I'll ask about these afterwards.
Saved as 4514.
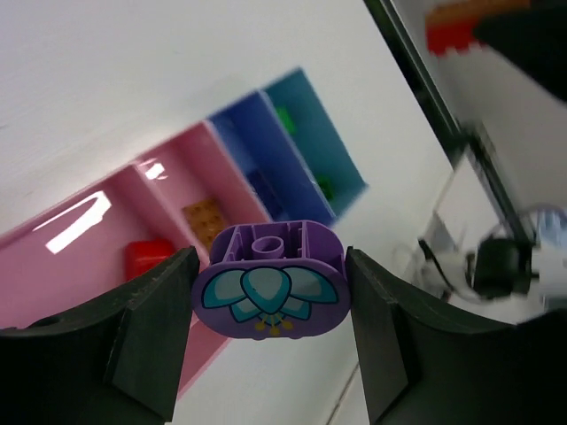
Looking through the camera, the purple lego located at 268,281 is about 5.1 inches away.
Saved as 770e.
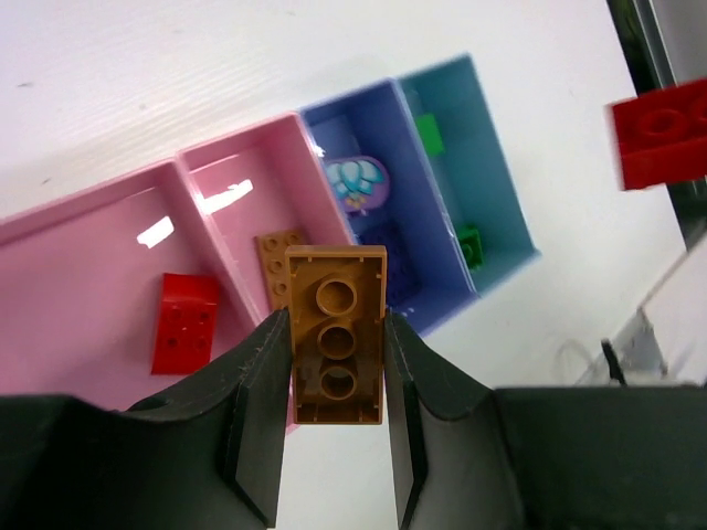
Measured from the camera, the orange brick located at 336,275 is 5.3 inches away.
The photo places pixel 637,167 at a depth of 6.2 inches.
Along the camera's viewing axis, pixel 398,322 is 5.0 inches out.
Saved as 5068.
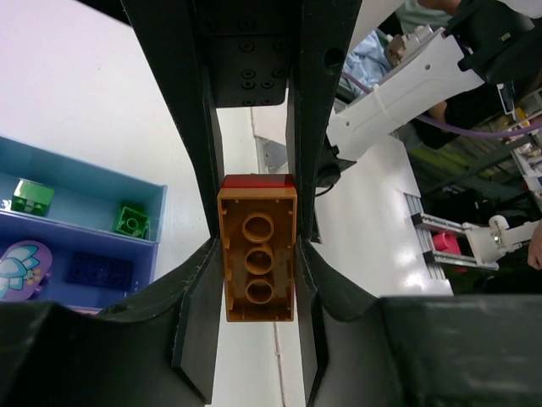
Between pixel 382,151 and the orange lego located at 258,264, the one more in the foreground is the orange lego located at 258,264.
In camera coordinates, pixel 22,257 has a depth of 12.2 inches.
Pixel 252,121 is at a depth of 25.8 inches.
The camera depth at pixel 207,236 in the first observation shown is 14.1 inches.
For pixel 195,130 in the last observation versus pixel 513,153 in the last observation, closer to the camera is pixel 195,130 in the last observation.
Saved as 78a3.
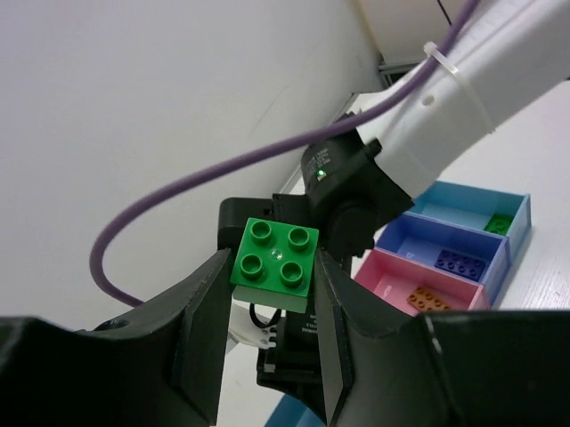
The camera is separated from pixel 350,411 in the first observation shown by 18.0 inches.
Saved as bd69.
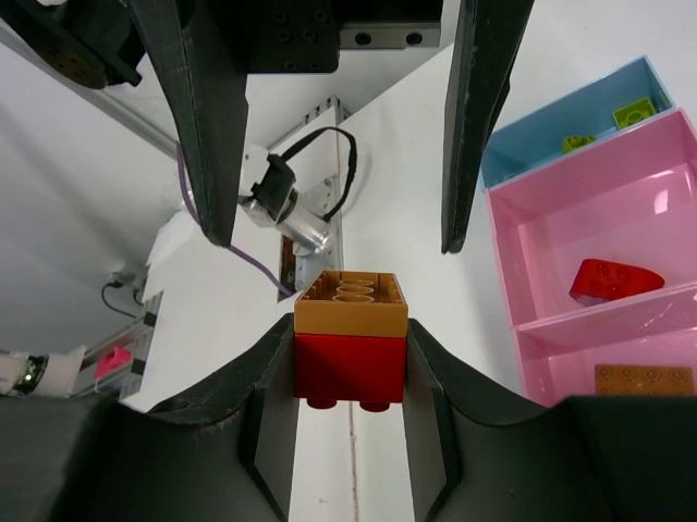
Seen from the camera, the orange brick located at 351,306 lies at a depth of 4.6 inches.
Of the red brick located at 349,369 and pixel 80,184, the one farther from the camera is pixel 80,184.
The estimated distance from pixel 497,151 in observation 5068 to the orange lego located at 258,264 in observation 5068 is 130.1 inches.
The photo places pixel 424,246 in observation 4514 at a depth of 22.3 inches.
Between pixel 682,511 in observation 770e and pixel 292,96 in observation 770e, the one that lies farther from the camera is pixel 292,96 in observation 770e.
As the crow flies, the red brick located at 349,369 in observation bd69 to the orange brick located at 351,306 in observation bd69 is 0.7 inches.
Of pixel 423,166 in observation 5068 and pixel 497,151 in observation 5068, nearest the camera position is pixel 497,151 in observation 5068.
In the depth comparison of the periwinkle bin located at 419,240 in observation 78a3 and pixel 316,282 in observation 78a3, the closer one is pixel 316,282 in observation 78a3.
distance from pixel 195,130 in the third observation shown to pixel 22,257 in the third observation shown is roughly 11.2 inches
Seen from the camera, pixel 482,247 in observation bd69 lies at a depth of 19.0 inches.
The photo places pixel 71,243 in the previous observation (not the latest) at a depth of 24.3 inches.
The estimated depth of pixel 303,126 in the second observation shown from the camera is 10.1 inches.
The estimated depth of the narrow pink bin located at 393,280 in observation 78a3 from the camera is 22.3 inches.
